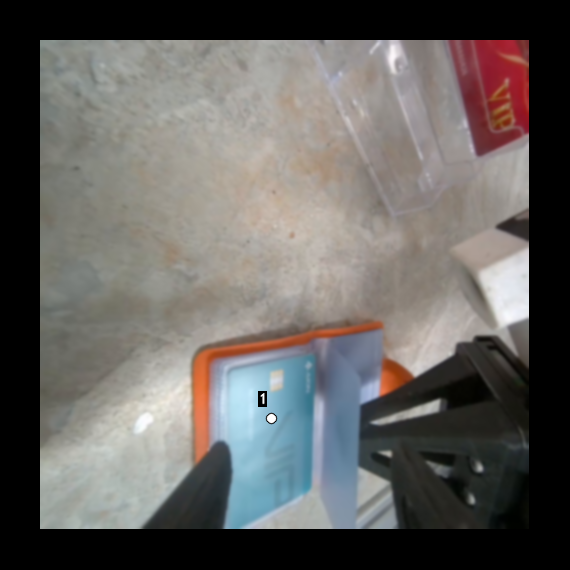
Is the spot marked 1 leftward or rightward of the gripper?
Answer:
Left
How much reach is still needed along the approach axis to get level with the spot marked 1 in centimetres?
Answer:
5.1 cm
